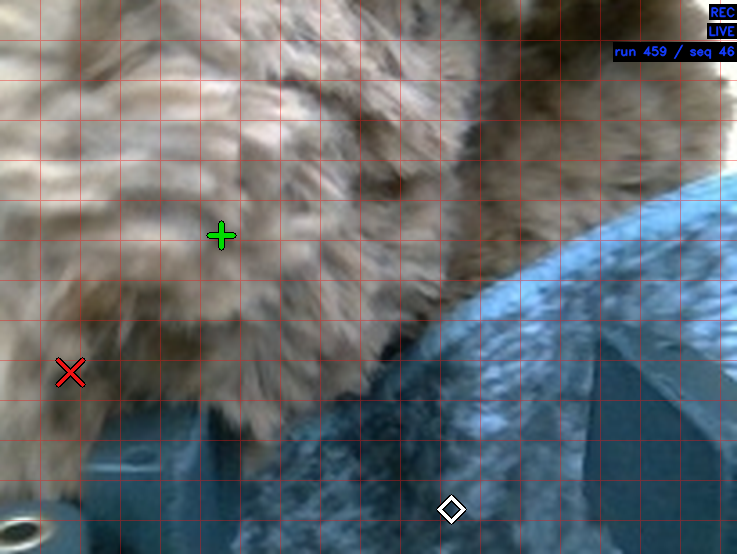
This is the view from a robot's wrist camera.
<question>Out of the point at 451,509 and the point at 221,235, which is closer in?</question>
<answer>The point at 221,235</answer>
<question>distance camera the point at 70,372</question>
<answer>0.082 meters</answer>
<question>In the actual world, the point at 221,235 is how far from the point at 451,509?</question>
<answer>0.060 meters</answer>
